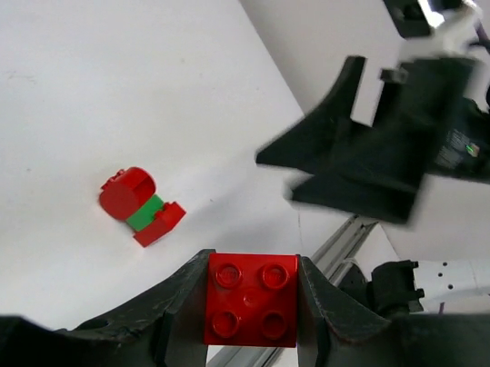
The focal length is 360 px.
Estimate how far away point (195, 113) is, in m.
0.565
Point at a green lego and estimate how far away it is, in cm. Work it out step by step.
Position in the image: (144, 217)
Opposite edges: (132, 227), (161, 200)
Apparent size = √((161 − 132)² + (227 − 200)²) = 40 px
True size ≈ 4.5 cm
Depth = focal length × true size / apparent size = 360 × 4.5 / 40 = 40.5 cm
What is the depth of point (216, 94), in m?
0.620
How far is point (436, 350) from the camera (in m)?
0.033
